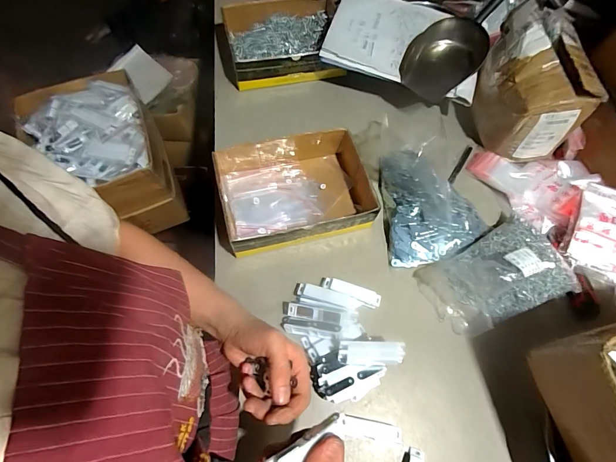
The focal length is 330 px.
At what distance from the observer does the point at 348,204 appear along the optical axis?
2.011 feet

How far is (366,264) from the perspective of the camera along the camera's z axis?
1.906 ft

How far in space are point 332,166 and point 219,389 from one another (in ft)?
1.42

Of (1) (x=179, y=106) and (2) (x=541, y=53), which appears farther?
(1) (x=179, y=106)

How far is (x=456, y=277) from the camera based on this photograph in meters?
0.57

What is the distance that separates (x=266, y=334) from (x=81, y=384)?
183mm

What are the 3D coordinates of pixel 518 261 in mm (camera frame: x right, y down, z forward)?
(319, 47, 505)

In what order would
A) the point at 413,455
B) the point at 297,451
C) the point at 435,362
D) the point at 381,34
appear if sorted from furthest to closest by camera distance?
the point at 381,34
the point at 435,362
the point at 413,455
the point at 297,451

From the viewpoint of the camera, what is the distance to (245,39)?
0.71 metres

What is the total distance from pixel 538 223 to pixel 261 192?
0.50 meters

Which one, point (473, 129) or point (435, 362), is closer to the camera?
point (435, 362)

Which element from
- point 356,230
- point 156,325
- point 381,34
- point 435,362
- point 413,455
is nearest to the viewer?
point 156,325

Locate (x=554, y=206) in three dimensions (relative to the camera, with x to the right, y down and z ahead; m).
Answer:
(0.452, -0.045, 0.612)

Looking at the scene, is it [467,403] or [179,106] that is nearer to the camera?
[467,403]

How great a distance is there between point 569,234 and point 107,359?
0.70 metres

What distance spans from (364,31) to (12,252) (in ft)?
2.33

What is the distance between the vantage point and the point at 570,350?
1.280 ft

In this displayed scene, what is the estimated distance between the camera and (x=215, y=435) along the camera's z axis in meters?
0.37

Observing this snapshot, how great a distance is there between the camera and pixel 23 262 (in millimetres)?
213

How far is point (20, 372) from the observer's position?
0.19m

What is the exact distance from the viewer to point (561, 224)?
0.60m

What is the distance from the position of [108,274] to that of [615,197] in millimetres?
771

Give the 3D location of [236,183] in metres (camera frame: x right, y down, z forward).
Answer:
(-0.131, -0.088, 0.613)
